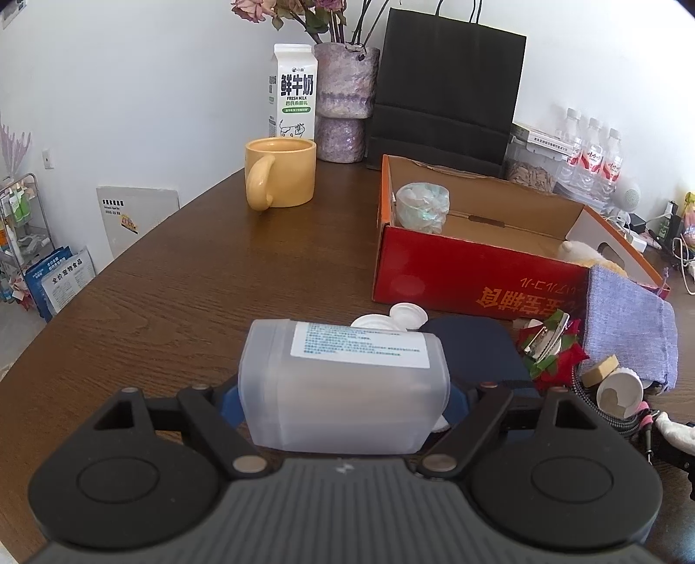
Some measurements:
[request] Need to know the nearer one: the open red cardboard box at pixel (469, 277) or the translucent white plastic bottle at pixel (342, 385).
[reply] the translucent white plastic bottle
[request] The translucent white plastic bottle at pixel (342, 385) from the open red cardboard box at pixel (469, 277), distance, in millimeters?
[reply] 169 millimeters
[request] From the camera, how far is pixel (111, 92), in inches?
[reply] 26.5 inches
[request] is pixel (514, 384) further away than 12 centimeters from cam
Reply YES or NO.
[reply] YES
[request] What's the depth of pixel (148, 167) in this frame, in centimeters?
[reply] 81.3 centimeters
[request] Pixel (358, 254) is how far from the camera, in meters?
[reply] 0.332 meters
